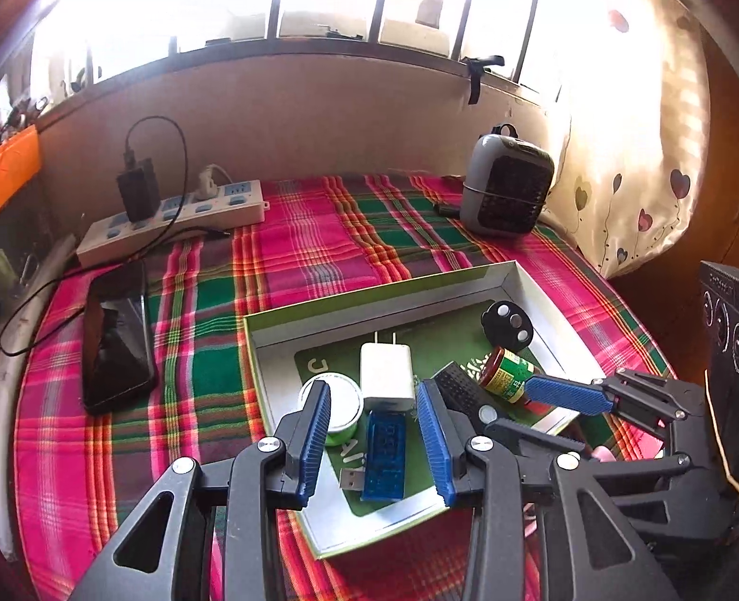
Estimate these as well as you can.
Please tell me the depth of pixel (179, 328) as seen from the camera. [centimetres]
20.1 centimeters
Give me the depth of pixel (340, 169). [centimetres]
42.1 centimeters
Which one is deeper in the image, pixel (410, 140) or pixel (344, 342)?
pixel (410, 140)
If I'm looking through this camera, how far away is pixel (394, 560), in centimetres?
11.3 centimeters
